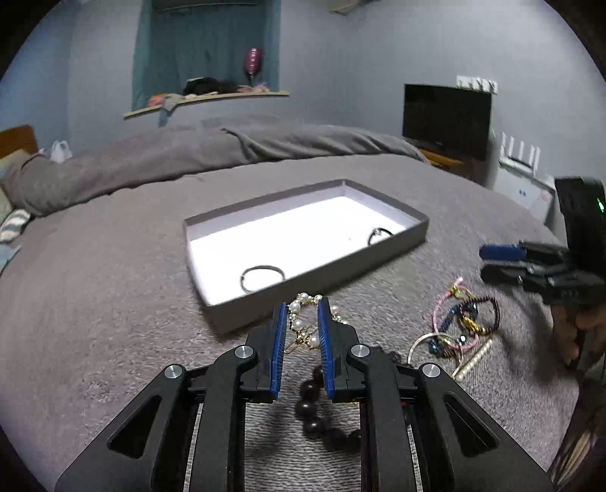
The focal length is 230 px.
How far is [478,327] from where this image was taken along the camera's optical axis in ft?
0.51

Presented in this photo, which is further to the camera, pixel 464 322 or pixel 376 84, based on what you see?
pixel 376 84

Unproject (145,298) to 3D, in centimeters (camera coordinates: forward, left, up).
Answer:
(21.3, 17.7, -5.4)

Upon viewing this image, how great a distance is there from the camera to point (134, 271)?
0.25m

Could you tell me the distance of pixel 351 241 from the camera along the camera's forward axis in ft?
0.99

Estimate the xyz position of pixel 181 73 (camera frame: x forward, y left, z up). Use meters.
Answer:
(1.757, 1.350, 1.959)

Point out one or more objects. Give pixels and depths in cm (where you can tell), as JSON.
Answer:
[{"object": "small ring", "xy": [380, 235]}, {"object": "grey box", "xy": [311, 280], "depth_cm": 20.2}, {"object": "dark ring", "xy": [261, 276]}, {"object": "pearl bracelet", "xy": [299, 324]}, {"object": "dark bead bracelet", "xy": [314, 412]}]

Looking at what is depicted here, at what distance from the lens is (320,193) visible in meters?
0.40

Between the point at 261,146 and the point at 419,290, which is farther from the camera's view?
the point at 261,146

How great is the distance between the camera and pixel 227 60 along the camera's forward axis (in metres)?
1.92

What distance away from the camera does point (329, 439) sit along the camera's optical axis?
4.02 inches

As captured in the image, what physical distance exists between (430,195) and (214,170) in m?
0.60

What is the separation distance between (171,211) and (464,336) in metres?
0.49

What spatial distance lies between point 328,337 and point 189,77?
2915mm

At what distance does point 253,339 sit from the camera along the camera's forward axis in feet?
0.30

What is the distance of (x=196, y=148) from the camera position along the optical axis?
0.63 m

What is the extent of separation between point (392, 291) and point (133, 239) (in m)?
0.39

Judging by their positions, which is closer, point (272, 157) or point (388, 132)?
point (272, 157)
